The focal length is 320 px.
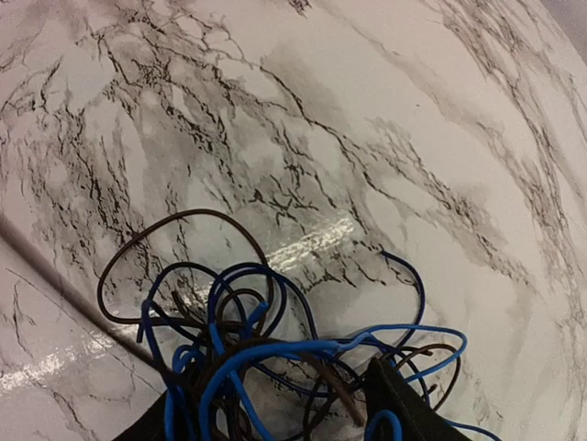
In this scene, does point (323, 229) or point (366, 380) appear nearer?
point (366, 380)

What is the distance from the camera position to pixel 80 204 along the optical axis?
0.11m

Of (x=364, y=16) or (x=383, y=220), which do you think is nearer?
(x=383, y=220)

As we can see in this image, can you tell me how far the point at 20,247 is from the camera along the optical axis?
0.10 metres

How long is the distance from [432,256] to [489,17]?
20.8cm

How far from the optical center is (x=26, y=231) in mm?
105

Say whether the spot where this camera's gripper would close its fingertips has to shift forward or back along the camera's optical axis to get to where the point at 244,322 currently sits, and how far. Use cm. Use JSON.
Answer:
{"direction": "forward", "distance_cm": 1.9}

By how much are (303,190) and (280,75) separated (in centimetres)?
5.6

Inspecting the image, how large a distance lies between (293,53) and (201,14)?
0.182 ft

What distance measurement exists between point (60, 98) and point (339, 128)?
0.14 m

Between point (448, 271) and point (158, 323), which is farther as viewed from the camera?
point (448, 271)

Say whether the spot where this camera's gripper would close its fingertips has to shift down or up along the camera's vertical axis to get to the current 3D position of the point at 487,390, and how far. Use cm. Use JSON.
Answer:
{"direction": "down", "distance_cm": 3.4}

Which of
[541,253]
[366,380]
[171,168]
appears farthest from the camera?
[541,253]

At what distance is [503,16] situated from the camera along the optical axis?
0.19 meters

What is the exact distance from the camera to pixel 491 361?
124mm

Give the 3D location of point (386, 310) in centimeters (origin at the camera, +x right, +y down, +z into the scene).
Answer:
(4.1, 3.8, 12.1)

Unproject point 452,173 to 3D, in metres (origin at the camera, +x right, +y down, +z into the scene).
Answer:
(0.082, -0.022, 0.140)

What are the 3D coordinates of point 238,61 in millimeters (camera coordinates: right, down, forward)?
(-22, -74, 135)

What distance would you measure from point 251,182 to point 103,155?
65mm

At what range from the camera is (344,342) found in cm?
11.5

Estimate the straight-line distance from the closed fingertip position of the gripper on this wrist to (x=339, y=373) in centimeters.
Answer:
3.0

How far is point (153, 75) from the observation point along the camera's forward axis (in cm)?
12.8

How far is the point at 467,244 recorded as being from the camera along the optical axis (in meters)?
0.13

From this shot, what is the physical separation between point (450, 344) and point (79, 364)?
0.16m

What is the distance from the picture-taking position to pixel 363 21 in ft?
0.50

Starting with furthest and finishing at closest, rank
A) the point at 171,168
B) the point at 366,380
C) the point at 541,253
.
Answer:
the point at 541,253 → the point at 171,168 → the point at 366,380

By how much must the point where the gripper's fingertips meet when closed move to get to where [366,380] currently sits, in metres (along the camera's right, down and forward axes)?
(0.027, 0.006, 0.007)
